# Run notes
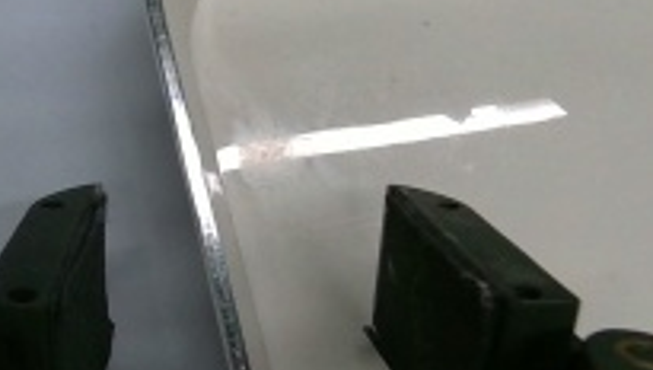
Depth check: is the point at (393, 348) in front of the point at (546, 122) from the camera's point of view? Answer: Yes.
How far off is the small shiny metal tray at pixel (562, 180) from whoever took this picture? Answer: About 13.7 cm.
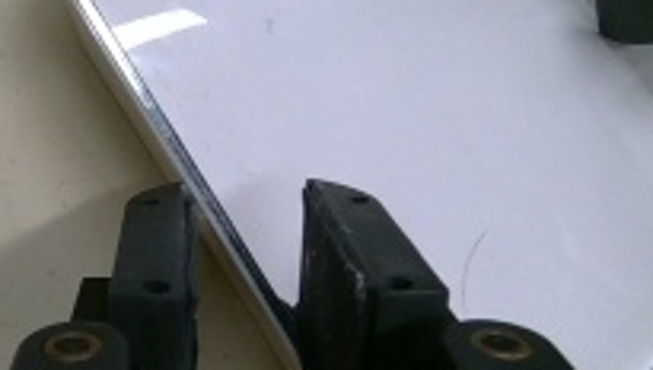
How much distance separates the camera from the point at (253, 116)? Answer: About 12.9 cm.
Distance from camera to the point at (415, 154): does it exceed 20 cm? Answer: No.
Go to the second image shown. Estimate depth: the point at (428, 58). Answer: About 16.3 cm.
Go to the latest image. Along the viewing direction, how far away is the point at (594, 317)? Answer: About 16.1 cm.
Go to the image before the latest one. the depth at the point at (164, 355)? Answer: About 10.3 cm.
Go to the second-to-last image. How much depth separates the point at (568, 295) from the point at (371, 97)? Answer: About 5.8 cm.
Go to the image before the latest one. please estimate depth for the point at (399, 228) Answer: About 9.4 cm.
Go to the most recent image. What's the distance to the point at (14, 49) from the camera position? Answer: About 11.3 cm.
